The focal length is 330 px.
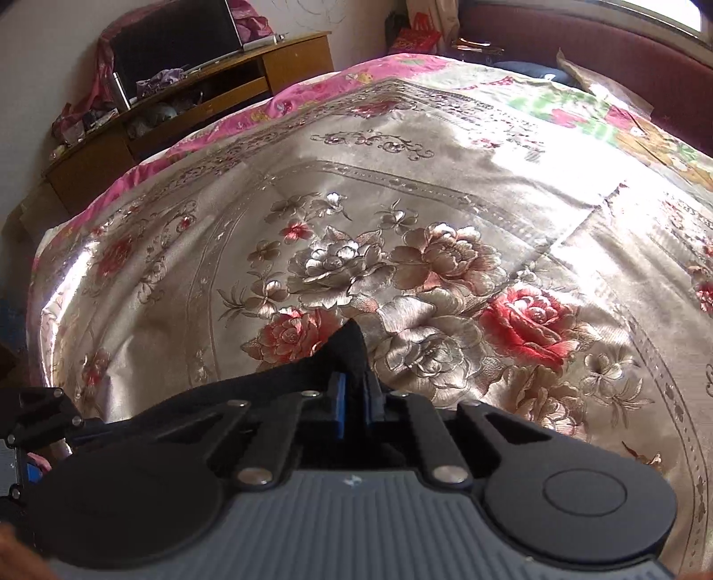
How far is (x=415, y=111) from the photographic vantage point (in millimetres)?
572

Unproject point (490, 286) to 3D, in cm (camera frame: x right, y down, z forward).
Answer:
(13.1, -1.3, 29.9)

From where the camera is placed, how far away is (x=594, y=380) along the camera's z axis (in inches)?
8.66

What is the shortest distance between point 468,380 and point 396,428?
188mm

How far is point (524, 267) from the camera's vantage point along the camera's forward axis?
304 mm

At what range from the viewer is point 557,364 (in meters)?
0.238

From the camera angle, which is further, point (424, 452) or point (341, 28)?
point (341, 28)

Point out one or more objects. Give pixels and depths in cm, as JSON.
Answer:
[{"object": "bed", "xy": [446, 201], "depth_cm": 38.9}]

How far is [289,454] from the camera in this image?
64mm

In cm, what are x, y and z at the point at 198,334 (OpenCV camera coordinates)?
(-15.5, 3.4, 30.7)

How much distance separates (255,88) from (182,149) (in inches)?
25.65

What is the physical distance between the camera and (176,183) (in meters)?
0.599

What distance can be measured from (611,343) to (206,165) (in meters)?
0.757

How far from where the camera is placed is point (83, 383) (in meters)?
0.298

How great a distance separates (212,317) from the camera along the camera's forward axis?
0.317 meters

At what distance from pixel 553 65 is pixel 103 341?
2.108 metres

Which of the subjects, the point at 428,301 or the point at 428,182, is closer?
the point at 428,301

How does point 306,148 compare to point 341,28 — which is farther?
point 341,28
